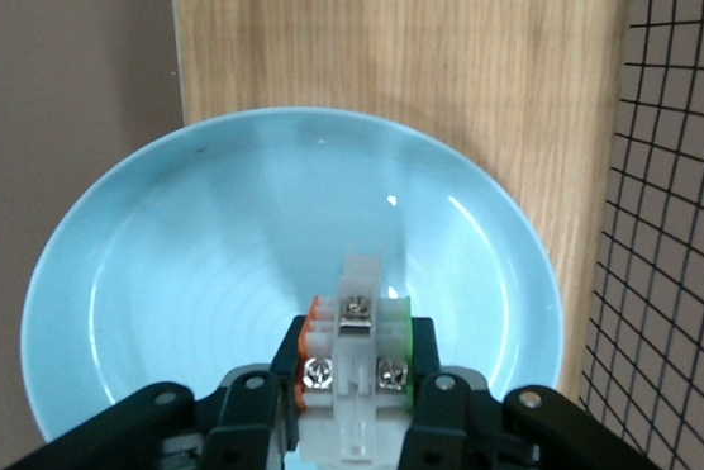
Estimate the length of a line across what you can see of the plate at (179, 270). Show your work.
Actual size ≈ 15.9 cm
Opposite edges: (30, 285), (537, 238)
Size in the image = sqrt((537 - 30)^2 + (285 - 238)^2) = 509 px
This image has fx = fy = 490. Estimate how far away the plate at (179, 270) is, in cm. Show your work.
Depth = focal length * actual size / size in the image = 490 * 15.9 / 509 = 15.3 cm
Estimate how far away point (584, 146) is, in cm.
18.0
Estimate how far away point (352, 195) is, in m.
0.165
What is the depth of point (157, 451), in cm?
10.3
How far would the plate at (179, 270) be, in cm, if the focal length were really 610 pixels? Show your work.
Depth = focal length * actual size / size in the image = 610 * 15.9 / 509 = 19.1 cm
